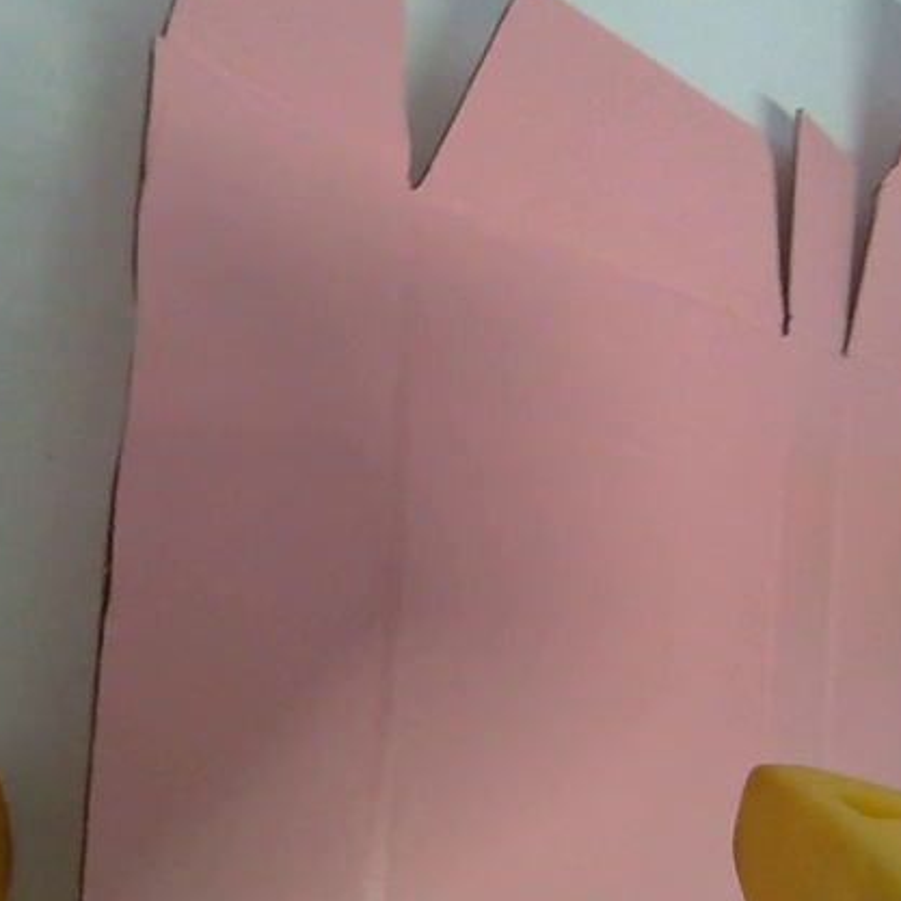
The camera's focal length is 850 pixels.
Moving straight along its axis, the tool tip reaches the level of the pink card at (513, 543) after 48mm.
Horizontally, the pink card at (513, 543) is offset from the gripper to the right.
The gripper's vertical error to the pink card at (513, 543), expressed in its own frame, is 6mm up.
